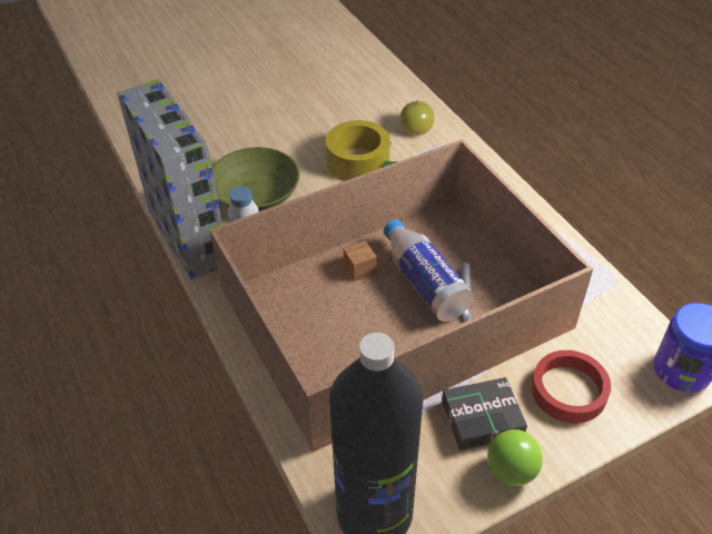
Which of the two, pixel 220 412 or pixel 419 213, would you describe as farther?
pixel 220 412

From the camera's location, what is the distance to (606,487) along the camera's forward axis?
5.969 ft

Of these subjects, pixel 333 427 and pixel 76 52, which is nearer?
pixel 333 427

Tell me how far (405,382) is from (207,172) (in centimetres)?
46.7

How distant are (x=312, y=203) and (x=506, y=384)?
0.36 metres

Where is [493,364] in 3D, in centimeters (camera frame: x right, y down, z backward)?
(18.0, 12.7, -105.2)

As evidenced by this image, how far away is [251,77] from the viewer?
1520mm

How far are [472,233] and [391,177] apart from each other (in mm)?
160

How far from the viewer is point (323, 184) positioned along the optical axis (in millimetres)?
1310

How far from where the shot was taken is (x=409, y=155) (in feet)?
4.46

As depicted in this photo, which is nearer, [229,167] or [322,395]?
[322,395]

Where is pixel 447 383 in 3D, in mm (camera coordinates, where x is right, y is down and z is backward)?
(117, 148, -1025)

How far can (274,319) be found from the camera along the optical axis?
1.11 m

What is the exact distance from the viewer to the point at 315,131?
4.608ft

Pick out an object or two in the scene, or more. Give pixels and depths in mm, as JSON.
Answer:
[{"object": "box", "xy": [482, 412], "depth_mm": 979}, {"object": "bowl", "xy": [258, 175], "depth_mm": 1317}, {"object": "bottle", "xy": [428, 273], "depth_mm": 1088}]

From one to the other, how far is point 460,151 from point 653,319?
1.201ft

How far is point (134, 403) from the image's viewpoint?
6.521 feet

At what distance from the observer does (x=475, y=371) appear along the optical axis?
104.0cm
